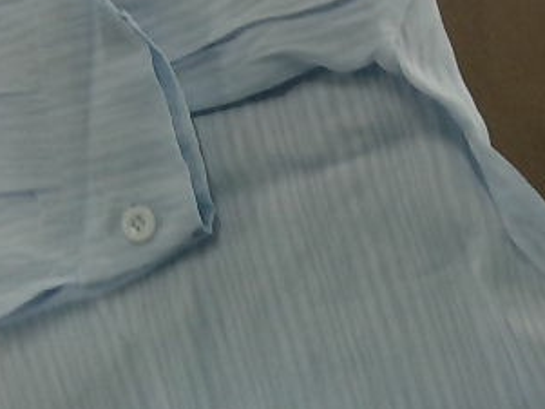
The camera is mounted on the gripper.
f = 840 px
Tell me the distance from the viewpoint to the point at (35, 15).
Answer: Approx. 31.9 centimetres.
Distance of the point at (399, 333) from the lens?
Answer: Approx. 28.5 centimetres.
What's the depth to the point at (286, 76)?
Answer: Approx. 29.2 centimetres.
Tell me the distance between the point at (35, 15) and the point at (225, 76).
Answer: Approx. 8.1 centimetres.
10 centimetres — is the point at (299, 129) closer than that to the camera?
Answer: No.
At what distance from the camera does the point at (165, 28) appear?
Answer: Approx. 30.5 centimetres.
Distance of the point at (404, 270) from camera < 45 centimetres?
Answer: Yes.
